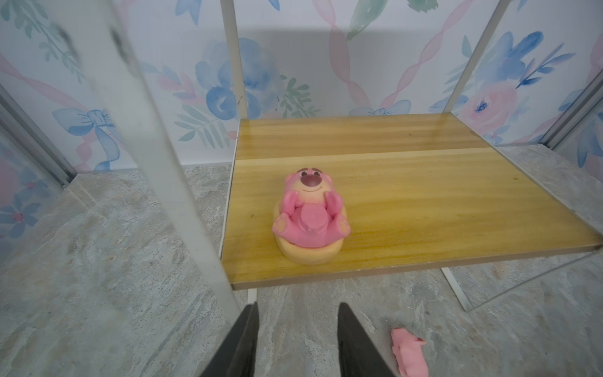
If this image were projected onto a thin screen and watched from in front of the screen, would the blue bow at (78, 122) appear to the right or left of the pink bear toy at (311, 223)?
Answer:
left
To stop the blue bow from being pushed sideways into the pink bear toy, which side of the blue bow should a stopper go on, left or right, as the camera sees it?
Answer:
right
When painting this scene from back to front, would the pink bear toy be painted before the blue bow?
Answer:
no
